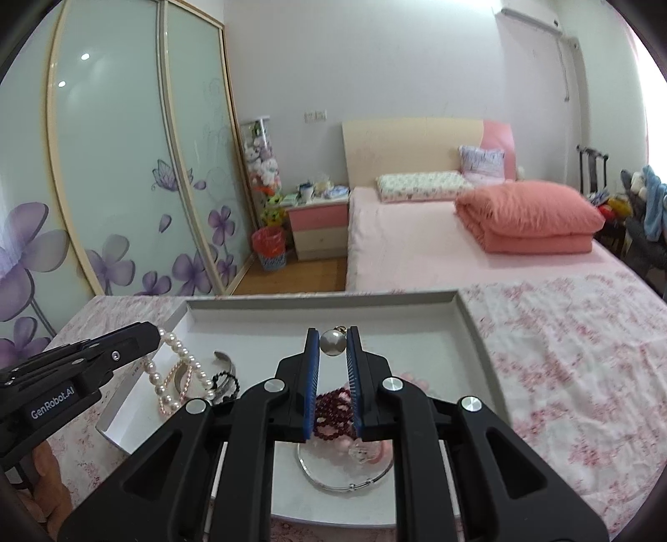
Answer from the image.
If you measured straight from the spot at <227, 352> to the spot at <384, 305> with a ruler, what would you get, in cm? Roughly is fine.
17
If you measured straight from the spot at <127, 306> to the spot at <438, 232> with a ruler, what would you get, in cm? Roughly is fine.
122
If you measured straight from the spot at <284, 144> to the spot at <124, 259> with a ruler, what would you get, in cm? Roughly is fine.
154
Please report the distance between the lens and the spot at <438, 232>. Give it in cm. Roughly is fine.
115
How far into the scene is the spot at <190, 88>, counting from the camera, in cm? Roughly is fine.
118
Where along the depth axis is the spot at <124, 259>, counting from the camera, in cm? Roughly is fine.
86
